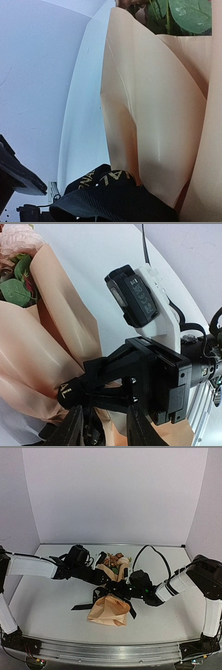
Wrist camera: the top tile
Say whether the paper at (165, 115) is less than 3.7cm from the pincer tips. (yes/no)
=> no
